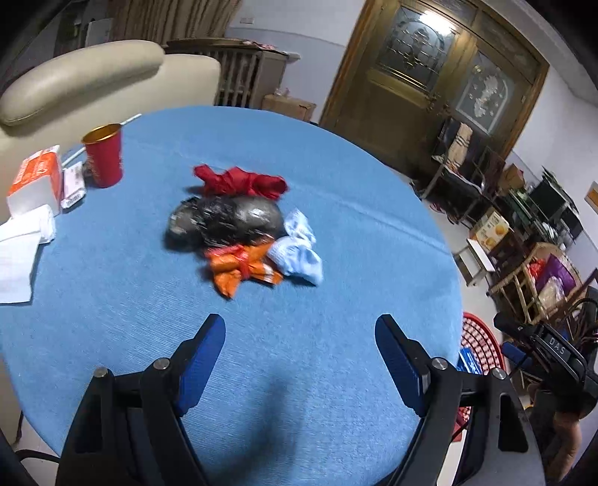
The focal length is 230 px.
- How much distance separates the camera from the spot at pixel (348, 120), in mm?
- 2215mm.
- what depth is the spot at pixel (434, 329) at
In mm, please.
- 245mm.
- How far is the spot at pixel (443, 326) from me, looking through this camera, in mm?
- 252mm.
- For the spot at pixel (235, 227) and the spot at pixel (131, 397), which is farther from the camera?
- The spot at pixel (235, 227).
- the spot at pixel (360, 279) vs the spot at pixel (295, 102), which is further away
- The spot at pixel (295, 102).
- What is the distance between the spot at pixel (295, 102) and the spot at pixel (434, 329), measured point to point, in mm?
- 2274mm.
